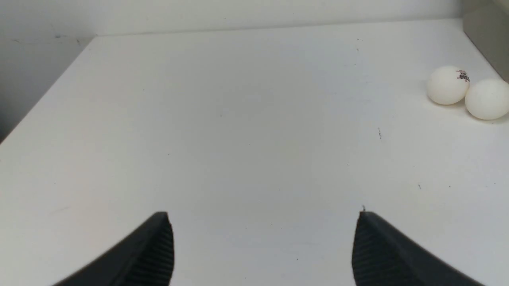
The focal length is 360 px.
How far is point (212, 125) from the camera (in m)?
0.38
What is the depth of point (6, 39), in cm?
59.1
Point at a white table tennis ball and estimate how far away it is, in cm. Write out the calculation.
Location: (449, 80)
Endpoints: (448, 66), (448, 104)
Size in the image = 104 − 66 = 38 px
Physical size ≈ 3.8 cm
Depth = focal length × physical size ÷ size in the image = 360 × 3.8 ÷ 38 = 36.0 cm
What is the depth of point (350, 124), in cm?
36.7
